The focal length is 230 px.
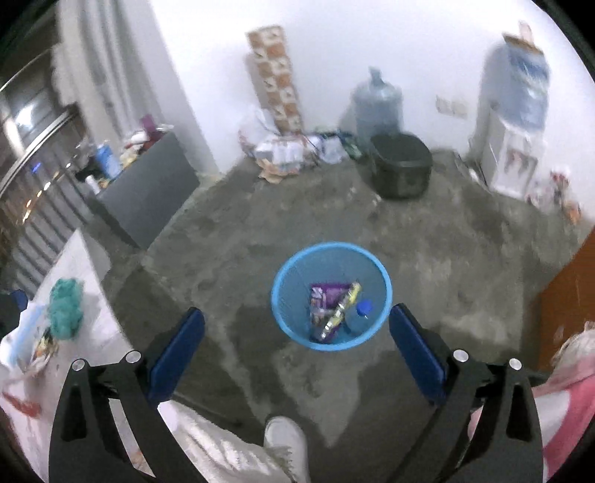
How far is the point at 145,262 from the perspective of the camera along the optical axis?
0.996m

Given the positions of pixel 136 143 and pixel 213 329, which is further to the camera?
pixel 136 143

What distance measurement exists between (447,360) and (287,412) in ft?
1.989

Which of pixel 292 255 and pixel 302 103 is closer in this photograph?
pixel 292 255

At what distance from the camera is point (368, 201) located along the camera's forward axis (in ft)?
2.975

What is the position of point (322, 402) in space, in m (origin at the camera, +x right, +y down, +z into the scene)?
(0.073, 0.415, 0.502)

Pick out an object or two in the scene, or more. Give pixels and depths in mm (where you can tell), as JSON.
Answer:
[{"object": "purple snack wrapper", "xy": [325, 297], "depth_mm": 574}, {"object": "teal cloth", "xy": [67, 312]}, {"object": "blue mesh trash basket", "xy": [286, 286]}, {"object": "black cooker", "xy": [402, 171], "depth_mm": 752}, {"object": "orange cabinet", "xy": [569, 297]}, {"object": "yellow wrapper", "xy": [346, 305], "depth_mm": 486}]

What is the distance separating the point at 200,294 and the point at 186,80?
3.536ft

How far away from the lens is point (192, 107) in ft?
3.208

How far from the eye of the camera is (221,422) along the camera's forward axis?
0.501 m

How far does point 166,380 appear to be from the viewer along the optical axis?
2.52 inches

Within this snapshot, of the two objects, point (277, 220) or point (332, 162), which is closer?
point (277, 220)

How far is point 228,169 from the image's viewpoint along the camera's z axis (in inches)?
53.24

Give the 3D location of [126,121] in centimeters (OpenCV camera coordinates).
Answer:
(-102.9, -76.0, 96.6)

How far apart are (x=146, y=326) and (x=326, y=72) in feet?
5.112

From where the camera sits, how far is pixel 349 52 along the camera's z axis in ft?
2.843

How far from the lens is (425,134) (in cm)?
104.3

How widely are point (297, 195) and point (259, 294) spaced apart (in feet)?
1.630
